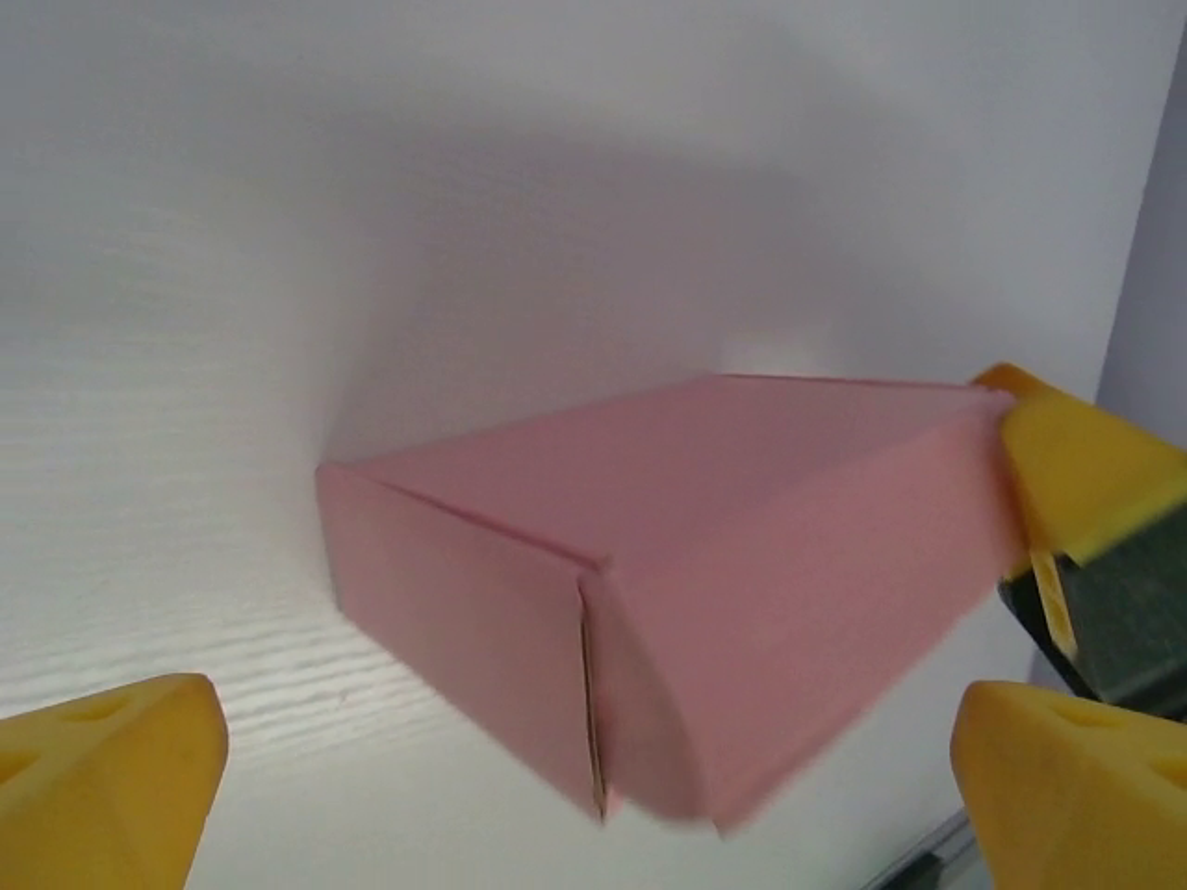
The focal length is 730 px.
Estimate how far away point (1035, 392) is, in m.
0.179
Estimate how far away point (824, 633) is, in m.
0.118
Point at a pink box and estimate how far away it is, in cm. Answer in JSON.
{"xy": [664, 588], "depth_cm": 10.1}
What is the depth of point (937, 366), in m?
0.415
